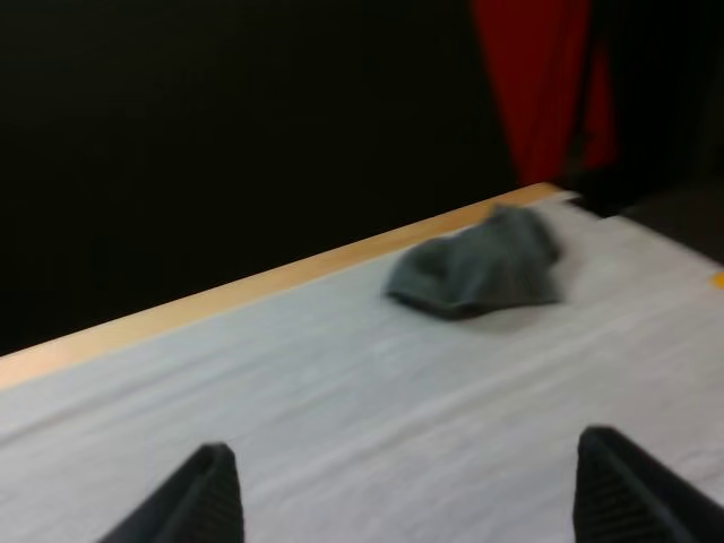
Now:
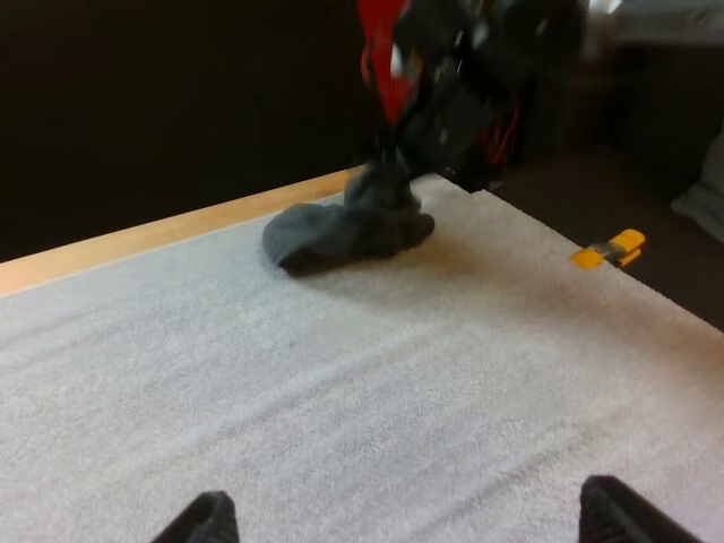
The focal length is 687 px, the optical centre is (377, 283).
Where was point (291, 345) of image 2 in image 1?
[418, 374]
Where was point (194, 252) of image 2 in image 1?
[325, 291]
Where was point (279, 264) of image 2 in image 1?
[407, 298]
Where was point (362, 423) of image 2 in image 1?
[490, 449]
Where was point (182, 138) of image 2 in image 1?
[315, 189]
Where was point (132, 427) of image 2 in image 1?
[271, 451]
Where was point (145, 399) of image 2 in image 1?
[282, 426]
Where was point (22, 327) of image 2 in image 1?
[175, 363]
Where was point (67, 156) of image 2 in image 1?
[214, 213]
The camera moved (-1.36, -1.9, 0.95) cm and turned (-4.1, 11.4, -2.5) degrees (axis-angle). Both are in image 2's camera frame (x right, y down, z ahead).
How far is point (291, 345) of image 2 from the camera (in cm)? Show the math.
Match in image 1: (418, 374)
Lens distortion: small
Without the rotation = (418, 374) rotated by (4.1, -11.4, 2.5) degrees = (278, 323)
Disparity in y = 323 - 345 = -22 px
Pixels from centre = 323 - 283 = 40 px
Depth = (focal length * move down - pixels from centre * move ahead) / disparity = (687 * (-1.9) - 40 * 0.95) / (-22) = (-1305.3 - 38) / (-22) = -1343.3 / (-22) = 61.1 cm
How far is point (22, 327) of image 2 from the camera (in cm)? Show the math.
Match in image 1: (175, 363)
Lens distortion: small
Without the rotation = (175, 363) rotated by (4.1, -11.4, 2.5) degrees = (14, 305)
Disparity in y = 305 - 327 = -22 px
Pixels from centre = 305 - 283 = 22 px
Depth = (focal length * move down - pixels from centre * move ahead) / disparity = (687 * (-1.9) - 22 * 0.95) / (-22) = (-1305.3 - 20.9) / (-22) = -1326.2 / (-22) = 60.3 cm
